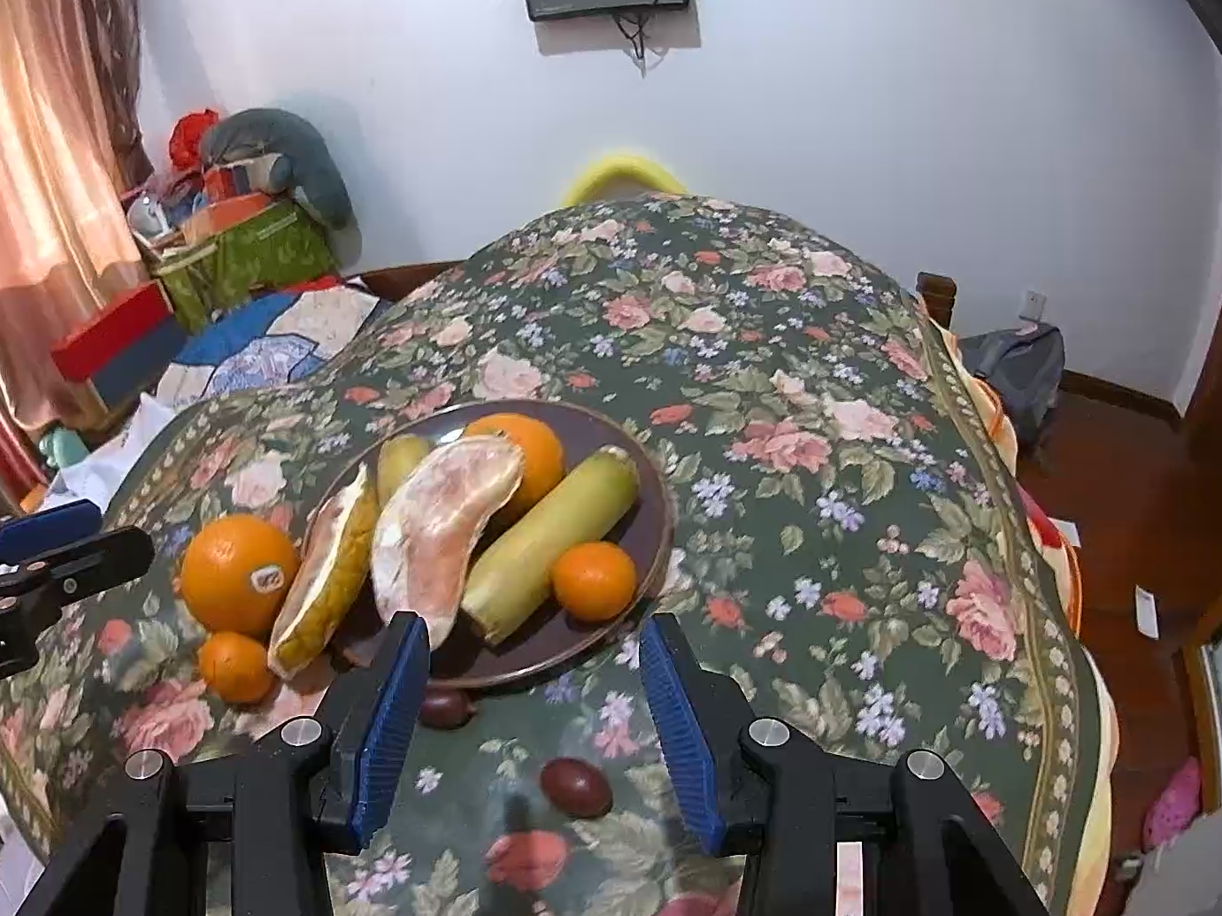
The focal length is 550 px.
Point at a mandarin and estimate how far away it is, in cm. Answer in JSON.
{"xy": [594, 581], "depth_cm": 21.6}
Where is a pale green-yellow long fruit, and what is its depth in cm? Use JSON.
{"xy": [546, 542], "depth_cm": 23.8}
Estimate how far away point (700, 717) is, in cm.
8.1
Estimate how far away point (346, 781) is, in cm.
6.6
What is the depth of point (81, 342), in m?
0.81
